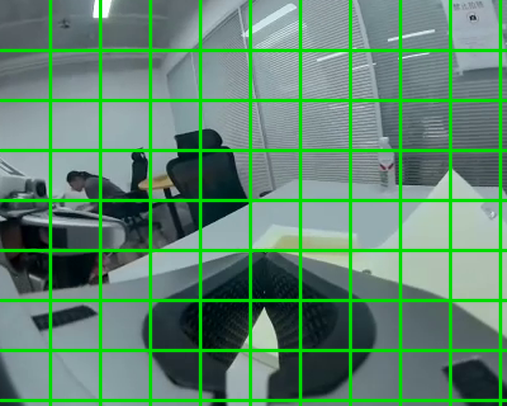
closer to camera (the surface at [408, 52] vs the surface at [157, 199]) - the surface at [408, 52]
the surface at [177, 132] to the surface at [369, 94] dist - 3.23 m
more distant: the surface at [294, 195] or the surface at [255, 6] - the surface at [255, 6]
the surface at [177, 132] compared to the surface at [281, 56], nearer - the surface at [281, 56]
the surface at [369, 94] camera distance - 0.97 m
